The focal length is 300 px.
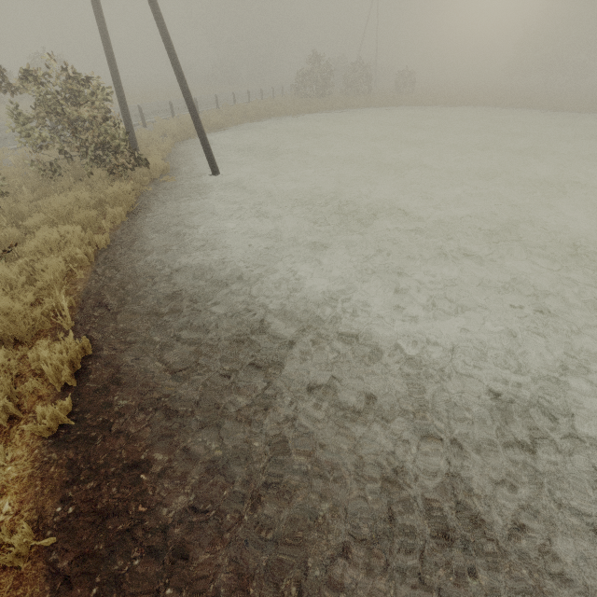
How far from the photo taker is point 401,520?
8.71 ft

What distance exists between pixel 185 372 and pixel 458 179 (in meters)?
11.7

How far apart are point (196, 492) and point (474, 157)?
54.1 feet

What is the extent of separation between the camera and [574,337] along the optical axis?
4656mm

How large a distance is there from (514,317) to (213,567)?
5.33m

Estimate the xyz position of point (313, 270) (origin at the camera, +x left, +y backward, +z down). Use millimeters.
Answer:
(-308, -5965, -569)

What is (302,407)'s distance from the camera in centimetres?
352

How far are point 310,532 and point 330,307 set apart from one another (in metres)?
3.13

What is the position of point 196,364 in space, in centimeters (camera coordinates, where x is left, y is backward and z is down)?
(136, -399, 88)

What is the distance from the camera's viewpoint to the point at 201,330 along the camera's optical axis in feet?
14.8

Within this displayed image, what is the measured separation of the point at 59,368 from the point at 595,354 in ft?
23.9

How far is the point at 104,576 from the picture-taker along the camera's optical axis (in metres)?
2.32

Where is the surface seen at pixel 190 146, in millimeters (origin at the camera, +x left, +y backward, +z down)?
(5110, -14156, -7189)

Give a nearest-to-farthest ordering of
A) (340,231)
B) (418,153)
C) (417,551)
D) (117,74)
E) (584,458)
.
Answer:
(417,551) < (584,458) < (340,231) < (117,74) < (418,153)

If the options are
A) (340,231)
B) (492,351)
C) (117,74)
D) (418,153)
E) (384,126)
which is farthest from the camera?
(384,126)

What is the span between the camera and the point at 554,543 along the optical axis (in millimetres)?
2562

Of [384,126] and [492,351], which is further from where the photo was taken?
[384,126]

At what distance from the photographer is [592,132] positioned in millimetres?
18531

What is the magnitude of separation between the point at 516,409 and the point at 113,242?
25.6 feet

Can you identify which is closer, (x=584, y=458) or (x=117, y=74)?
(x=584, y=458)

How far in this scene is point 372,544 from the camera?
8.26 feet

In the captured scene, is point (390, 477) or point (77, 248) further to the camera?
point (77, 248)

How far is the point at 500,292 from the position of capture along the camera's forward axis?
18.2 feet
